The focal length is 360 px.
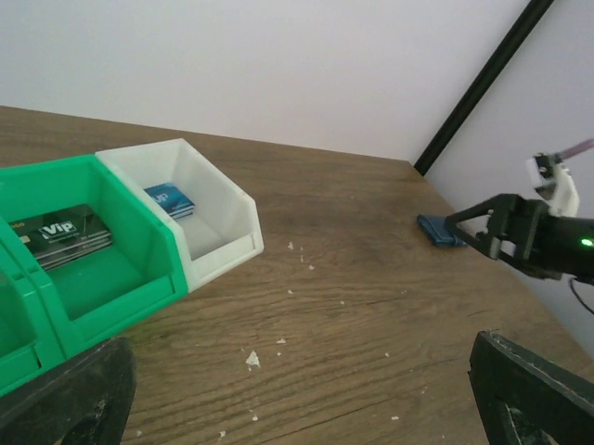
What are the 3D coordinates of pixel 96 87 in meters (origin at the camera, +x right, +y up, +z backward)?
(-0.314, 0.213, -0.554)

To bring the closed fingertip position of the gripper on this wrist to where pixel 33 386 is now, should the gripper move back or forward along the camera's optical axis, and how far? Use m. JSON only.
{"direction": "back", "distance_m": 0.029}

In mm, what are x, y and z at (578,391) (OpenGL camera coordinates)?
(47, -28, -61)

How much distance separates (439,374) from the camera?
46.6 centimetres

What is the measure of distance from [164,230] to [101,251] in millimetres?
101

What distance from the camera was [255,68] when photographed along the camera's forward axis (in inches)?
24.90

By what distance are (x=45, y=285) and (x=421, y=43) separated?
2.488 feet

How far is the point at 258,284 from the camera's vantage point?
0.458 meters

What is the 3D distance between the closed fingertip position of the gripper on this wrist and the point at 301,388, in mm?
312

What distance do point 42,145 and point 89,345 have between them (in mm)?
341

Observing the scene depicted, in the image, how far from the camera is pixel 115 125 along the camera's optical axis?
0.590 meters

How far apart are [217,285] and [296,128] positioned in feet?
1.432

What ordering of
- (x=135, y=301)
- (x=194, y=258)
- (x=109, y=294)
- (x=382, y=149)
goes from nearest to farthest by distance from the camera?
(x=135, y=301) → (x=109, y=294) → (x=194, y=258) → (x=382, y=149)

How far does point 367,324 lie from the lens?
47.9 centimetres

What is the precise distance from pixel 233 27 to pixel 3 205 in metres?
0.411

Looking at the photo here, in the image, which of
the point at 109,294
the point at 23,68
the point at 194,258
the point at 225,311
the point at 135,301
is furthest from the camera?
the point at 23,68

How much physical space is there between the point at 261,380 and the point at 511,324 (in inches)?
18.25

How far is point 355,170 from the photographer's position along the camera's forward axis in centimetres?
81.0

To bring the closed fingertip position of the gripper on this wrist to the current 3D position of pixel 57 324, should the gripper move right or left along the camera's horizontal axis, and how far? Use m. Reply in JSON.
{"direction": "left", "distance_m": 0.183}

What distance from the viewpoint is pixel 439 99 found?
2.834 ft

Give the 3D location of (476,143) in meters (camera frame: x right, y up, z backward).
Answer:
(0.427, 0.201, -0.877)

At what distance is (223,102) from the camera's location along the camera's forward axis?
65.4 centimetres

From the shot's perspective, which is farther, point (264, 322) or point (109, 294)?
point (264, 322)

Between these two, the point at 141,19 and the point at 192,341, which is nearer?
the point at 192,341

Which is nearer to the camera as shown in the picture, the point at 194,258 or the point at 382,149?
the point at 194,258

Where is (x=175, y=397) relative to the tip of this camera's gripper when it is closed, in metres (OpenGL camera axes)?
(-0.112, -0.119, -0.228)

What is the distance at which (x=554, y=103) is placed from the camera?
0.734 metres
